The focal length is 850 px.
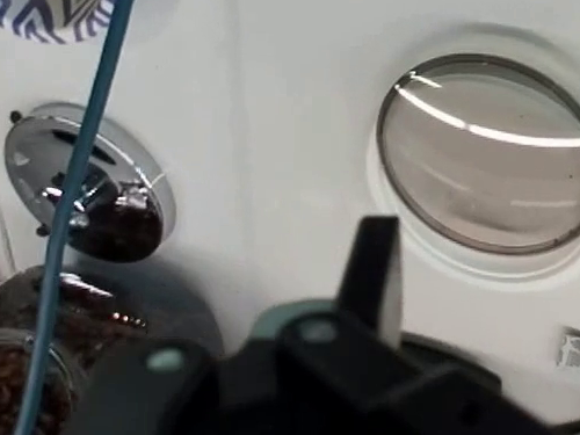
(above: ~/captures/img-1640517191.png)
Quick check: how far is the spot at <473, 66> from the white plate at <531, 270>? 13.4 cm
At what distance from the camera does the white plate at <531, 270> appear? 49.9 cm
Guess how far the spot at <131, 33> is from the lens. 55.8 cm
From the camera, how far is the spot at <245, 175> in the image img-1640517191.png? 58.4 cm
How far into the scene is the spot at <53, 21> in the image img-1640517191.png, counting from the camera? 54.6 cm
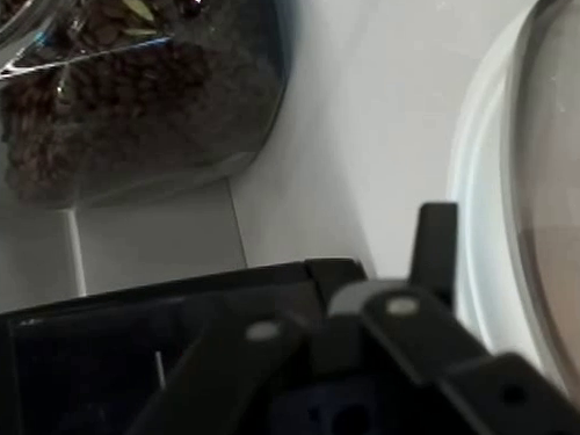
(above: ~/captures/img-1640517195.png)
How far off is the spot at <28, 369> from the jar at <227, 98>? 20.1 cm
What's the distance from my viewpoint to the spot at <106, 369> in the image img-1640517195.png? 35.6 cm
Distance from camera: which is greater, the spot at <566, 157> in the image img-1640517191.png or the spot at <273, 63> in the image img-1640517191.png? The spot at <273, 63> in the image img-1640517191.png
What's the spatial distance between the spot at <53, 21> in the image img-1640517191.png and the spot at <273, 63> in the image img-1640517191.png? 13.5 cm
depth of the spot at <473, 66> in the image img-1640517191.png 44.7 cm
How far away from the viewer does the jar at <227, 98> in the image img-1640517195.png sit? 49.8 cm
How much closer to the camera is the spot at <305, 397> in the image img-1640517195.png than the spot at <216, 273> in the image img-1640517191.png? 54.6 cm
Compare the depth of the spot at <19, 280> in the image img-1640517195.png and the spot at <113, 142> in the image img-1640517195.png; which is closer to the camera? The spot at <113, 142> in the image img-1640517195.png
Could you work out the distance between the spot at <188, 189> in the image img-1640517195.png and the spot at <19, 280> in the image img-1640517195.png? 11.9 cm
